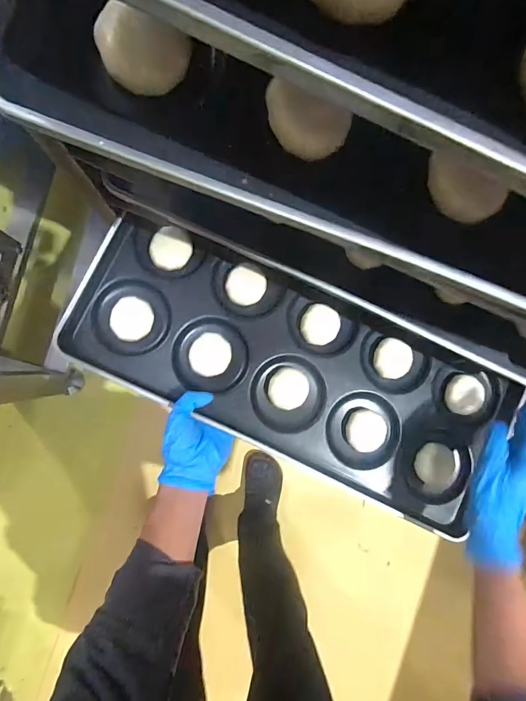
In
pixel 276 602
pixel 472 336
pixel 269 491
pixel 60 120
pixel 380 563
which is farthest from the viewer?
pixel 380 563

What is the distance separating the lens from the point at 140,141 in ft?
0.807

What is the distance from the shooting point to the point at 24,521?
118.0 cm

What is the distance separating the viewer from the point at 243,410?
0.530 m

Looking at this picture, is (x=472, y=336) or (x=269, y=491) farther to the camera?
(x=269, y=491)

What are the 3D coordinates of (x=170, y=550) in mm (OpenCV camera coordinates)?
(-98, 212, 406)

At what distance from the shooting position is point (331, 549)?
1.259 m

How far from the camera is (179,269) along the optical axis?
1.763ft

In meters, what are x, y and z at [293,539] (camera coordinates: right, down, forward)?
(0.102, 0.630, 1.276)

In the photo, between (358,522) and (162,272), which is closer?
(162,272)

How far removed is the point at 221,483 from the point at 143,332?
2.451 feet

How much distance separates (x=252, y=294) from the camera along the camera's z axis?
1.772ft

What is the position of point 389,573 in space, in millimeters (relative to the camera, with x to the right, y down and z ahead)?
(395, 700, 1204)

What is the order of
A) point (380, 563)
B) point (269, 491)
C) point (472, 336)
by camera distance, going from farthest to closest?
1. point (380, 563)
2. point (269, 491)
3. point (472, 336)

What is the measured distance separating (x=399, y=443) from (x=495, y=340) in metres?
0.181

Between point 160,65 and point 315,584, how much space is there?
1382 millimetres

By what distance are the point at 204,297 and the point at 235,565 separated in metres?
0.731

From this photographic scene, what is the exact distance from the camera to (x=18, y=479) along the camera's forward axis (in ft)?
3.812

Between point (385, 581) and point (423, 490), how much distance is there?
2.811 ft

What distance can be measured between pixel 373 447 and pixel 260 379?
0.603 ft

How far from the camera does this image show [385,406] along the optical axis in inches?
21.57

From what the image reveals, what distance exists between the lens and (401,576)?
3.939ft

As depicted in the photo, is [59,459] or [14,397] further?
[59,459]
